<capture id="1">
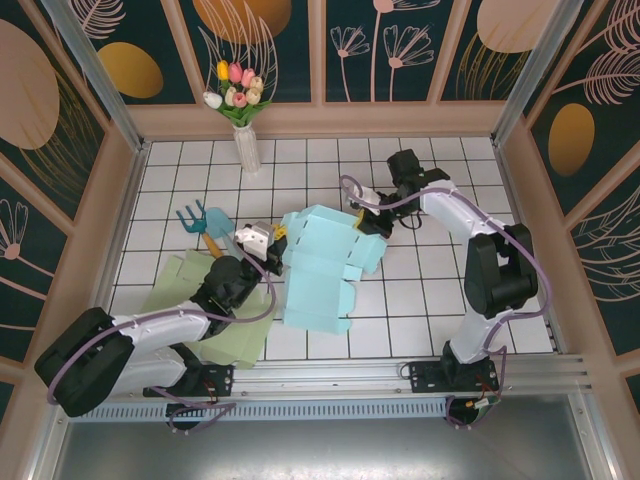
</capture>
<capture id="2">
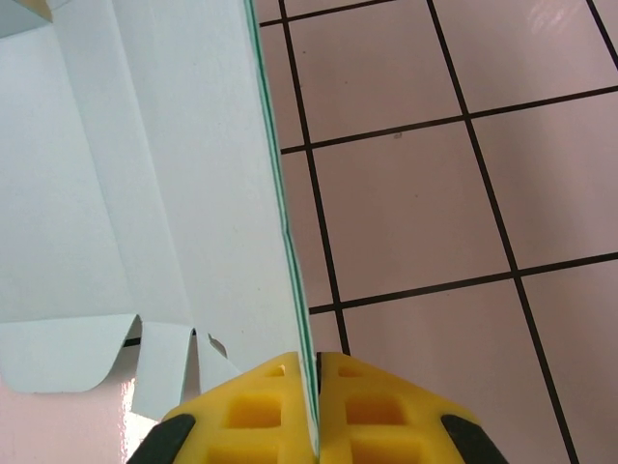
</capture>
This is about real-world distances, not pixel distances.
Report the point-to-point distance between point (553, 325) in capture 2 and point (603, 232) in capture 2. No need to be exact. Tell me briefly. Best guess: 6 centimeters.
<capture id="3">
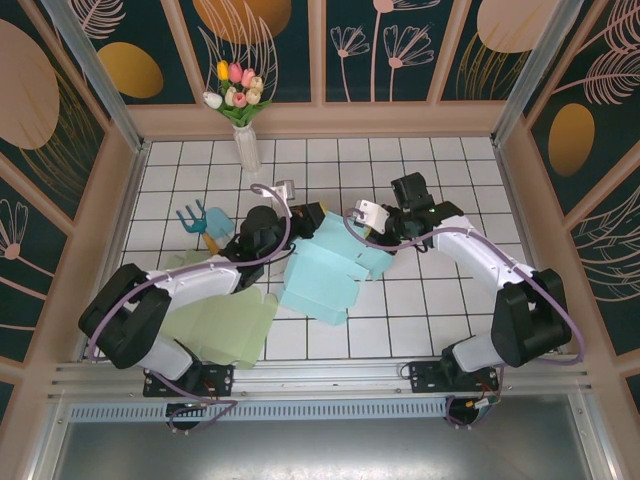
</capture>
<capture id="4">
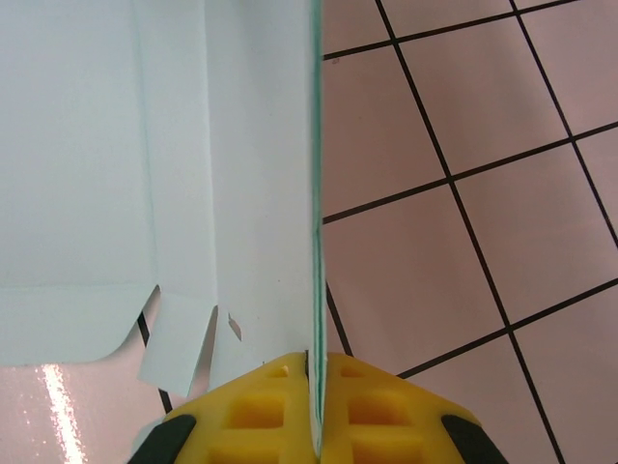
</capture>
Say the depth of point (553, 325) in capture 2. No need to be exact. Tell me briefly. About 20 centimeters.
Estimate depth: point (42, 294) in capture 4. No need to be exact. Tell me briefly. Somewhere near 19 centimeters.
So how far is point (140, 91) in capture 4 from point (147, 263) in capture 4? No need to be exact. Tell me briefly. Close to 9 centimeters.
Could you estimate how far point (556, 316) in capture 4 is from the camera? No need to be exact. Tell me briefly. Roughly 24 centimeters.
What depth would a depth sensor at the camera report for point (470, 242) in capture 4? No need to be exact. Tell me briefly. Roughly 24 centimeters.
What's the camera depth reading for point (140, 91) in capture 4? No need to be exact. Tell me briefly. Estimated at 18 centimeters.
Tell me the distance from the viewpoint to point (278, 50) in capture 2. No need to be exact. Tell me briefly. That's 26 centimeters.
